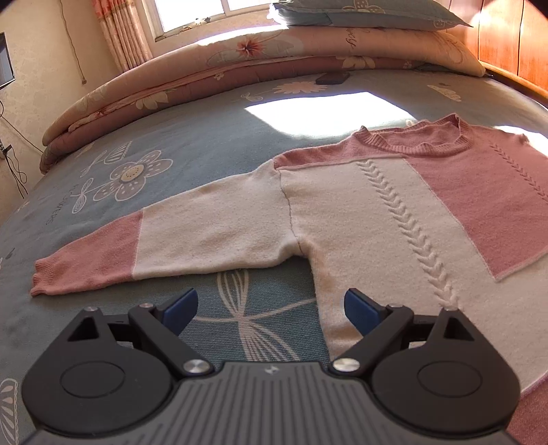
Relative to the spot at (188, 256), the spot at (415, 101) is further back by 20.4cm.
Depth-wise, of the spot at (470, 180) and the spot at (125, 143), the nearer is the spot at (470, 180).
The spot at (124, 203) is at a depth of 35.1cm.
